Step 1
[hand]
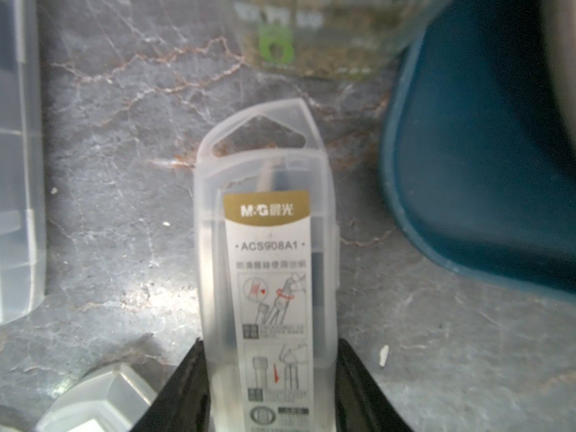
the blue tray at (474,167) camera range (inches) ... 3.1
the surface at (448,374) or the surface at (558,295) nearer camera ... surface at (558,295)
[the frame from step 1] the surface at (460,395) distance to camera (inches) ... 4.0
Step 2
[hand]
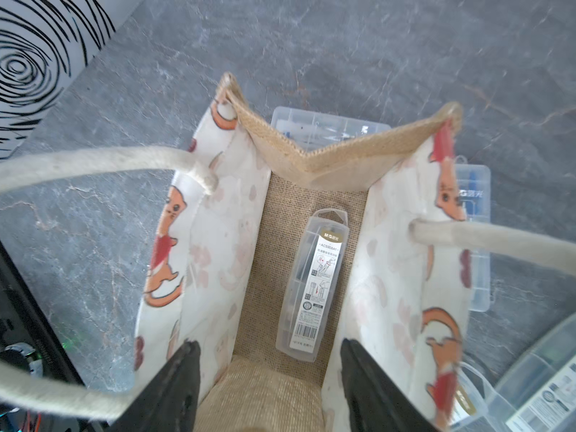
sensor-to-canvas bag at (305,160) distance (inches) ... 5.1
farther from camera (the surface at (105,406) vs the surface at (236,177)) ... surface at (236,177)
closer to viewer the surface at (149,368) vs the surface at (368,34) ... surface at (149,368)
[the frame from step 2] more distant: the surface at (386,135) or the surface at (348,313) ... surface at (348,313)
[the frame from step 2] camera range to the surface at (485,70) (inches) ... 10.4
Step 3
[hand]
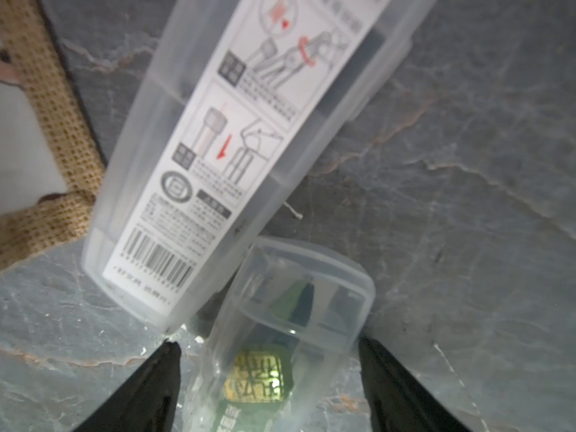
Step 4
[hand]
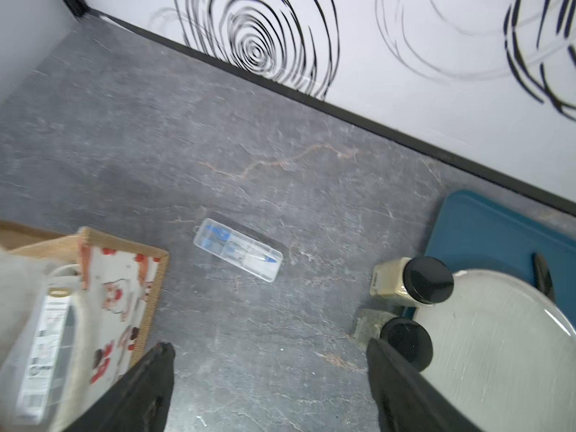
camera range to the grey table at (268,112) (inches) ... 16.5
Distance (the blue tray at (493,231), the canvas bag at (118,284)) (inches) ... 19.1
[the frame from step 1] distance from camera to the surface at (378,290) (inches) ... 3.7
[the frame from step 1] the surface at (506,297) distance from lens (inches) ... 3.7
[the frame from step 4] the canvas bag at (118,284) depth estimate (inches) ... 9.4
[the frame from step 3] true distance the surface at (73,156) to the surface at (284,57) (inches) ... 3.0
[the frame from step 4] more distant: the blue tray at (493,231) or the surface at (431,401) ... blue tray at (493,231)
